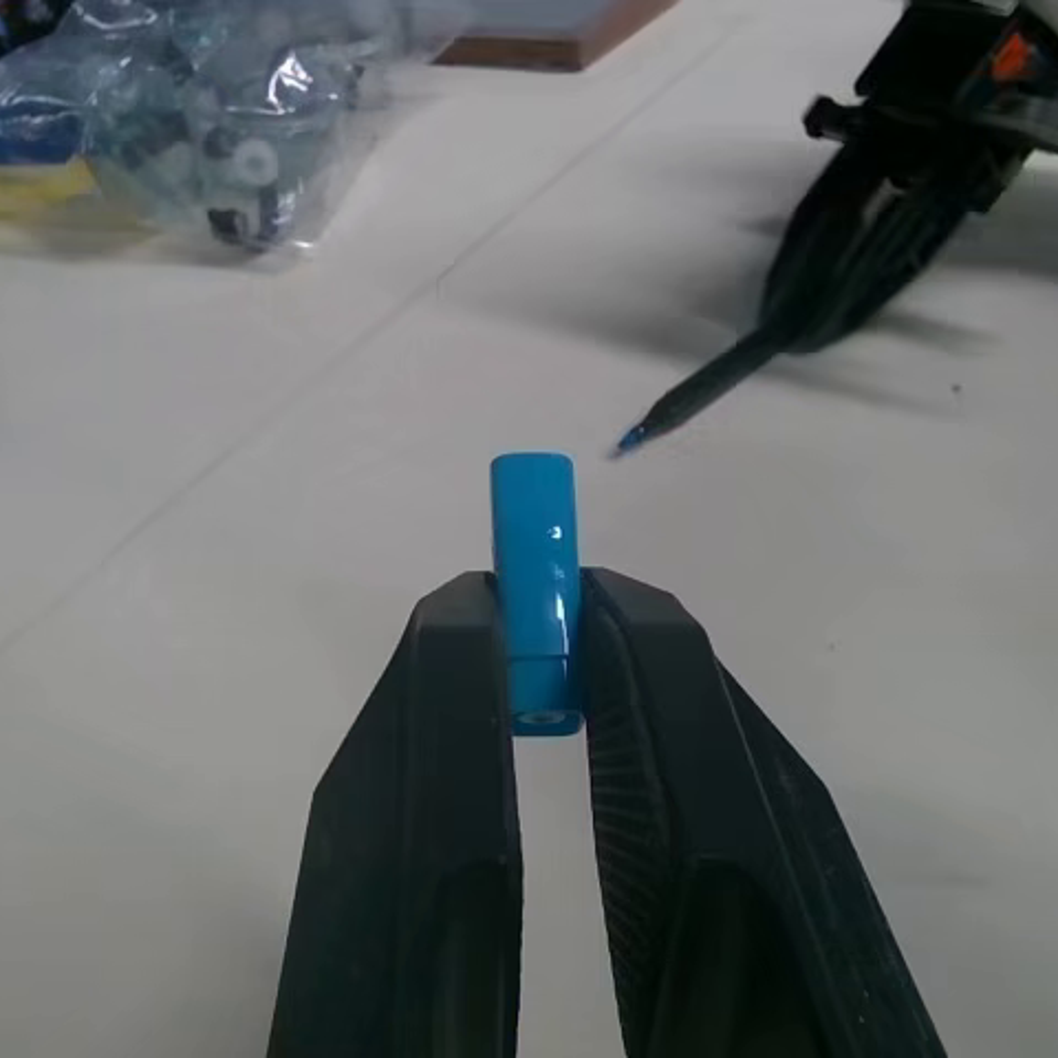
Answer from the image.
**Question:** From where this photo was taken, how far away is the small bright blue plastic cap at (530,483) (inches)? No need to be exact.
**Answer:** 4 inches

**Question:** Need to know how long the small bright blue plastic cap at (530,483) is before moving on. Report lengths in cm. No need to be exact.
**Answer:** 3 centimeters

